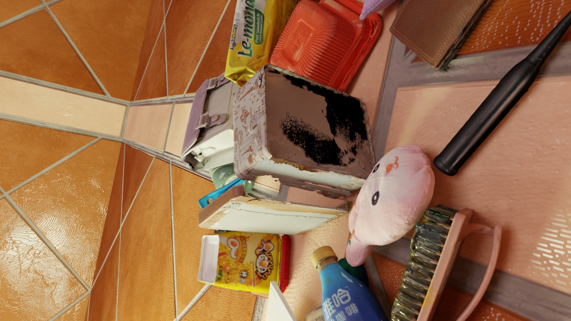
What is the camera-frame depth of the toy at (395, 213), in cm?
46.5
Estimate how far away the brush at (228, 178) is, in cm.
69.8
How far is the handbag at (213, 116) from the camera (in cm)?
81.4
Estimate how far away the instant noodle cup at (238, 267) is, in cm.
67.2
